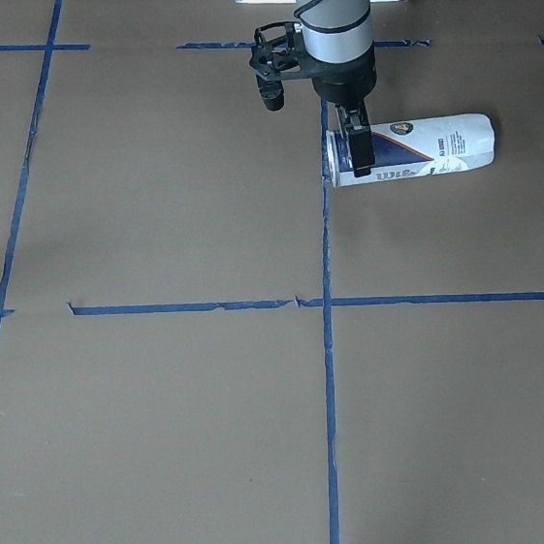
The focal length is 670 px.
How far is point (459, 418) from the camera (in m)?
0.782
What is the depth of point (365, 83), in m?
0.747
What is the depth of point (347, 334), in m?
0.816
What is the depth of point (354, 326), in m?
0.820
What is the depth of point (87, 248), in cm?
84.6
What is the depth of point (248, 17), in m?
1.011
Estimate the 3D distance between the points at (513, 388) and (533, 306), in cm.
10.7
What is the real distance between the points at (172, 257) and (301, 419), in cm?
26.1
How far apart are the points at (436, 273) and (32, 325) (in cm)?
49.8
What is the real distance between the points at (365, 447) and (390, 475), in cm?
4.1
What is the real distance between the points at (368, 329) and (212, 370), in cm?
19.1
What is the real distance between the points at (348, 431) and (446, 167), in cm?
35.3
